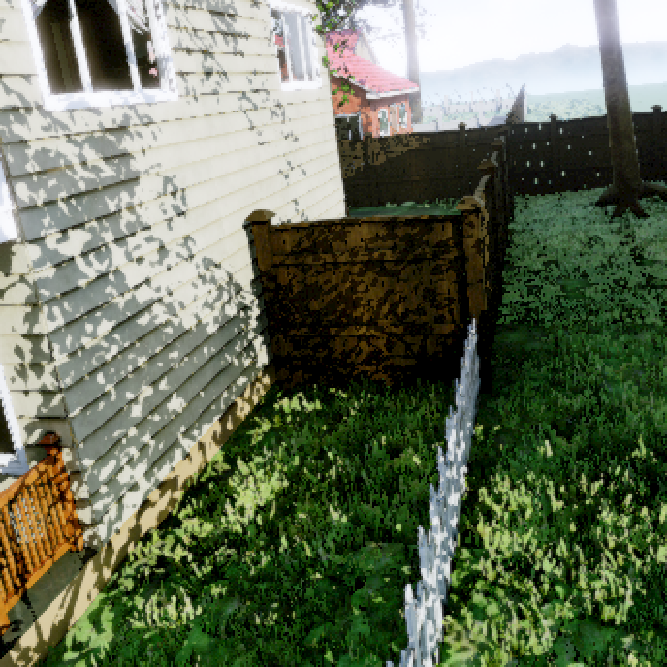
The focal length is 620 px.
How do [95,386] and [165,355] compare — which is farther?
[165,355]

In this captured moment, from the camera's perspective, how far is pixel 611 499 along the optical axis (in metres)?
5.86

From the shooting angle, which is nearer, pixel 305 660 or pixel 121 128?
pixel 305 660

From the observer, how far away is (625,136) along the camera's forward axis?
14506 mm

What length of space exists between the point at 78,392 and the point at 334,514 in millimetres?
2549

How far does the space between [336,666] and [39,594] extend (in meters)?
2.46

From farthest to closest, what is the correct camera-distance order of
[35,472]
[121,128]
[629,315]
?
[629,315], [121,128], [35,472]

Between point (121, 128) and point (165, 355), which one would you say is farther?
point (165, 355)

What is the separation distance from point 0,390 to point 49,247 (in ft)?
4.33

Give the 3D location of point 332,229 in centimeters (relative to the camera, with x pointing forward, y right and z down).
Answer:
(798, 0, -139)

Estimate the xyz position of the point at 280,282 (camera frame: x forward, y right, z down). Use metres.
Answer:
(8.51, -0.69, -0.75)

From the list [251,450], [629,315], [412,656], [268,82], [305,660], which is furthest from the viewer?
[629,315]

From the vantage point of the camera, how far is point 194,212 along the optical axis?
7195mm

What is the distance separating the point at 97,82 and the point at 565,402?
788 centimetres

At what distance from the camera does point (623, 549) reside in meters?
5.18

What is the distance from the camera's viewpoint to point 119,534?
6.25m

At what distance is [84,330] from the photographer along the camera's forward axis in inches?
222

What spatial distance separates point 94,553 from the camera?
5.94m

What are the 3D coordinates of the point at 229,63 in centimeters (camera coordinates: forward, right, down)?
(784, -136, -357)

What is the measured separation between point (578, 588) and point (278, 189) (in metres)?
6.57

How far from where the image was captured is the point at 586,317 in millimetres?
9771

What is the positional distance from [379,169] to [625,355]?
13.7 meters

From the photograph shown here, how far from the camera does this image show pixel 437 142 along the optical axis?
19.5m
